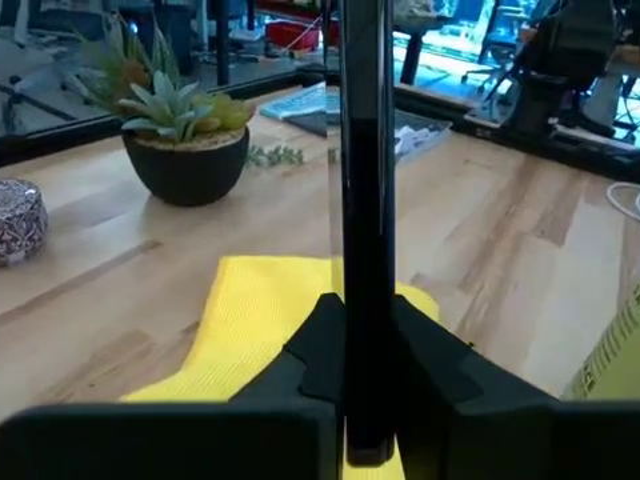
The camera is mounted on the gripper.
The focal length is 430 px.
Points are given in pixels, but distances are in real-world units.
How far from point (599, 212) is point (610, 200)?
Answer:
Approx. 48 millimeters.
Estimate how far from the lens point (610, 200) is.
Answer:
Approx. 506 millimeters.
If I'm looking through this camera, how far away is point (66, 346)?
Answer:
Approx. 249 millimeters.
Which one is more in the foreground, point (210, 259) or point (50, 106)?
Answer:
Point (210, 259).
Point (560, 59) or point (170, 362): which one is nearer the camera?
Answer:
Point (170, 362).
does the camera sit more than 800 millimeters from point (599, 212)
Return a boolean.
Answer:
False
